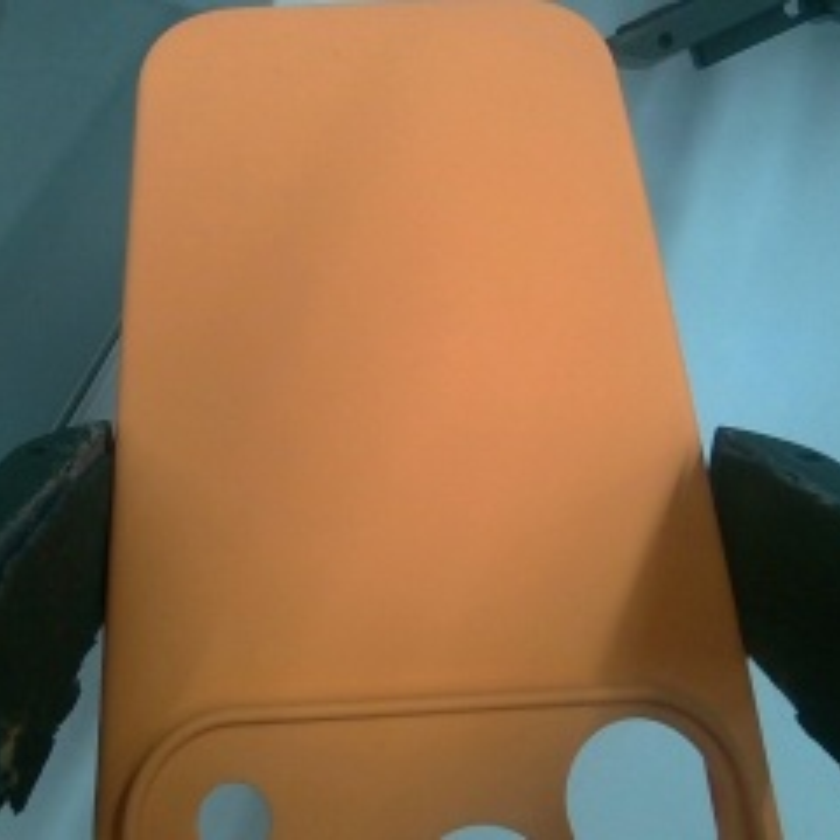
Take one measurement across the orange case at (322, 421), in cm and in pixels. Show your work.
Physical size: about 6.6 cm
Opposite edges: (120, 423), (691, 419)
Size in pixels = sqrt((691 - 120)^2 + (423 - 419)^2) = 571 px
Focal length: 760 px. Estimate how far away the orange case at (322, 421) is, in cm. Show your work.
Depth = focal length * physical size / size in pixels = 760 * 6.6 / 571 = 8.8 cm
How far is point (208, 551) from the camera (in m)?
0.084
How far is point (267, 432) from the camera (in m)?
0.087
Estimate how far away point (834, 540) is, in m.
0.072
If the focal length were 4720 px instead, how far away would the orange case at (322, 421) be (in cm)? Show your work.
Depth = focal length * physical size / size in pixels = 4720 * 6.6 / 571 = 54.6 cm
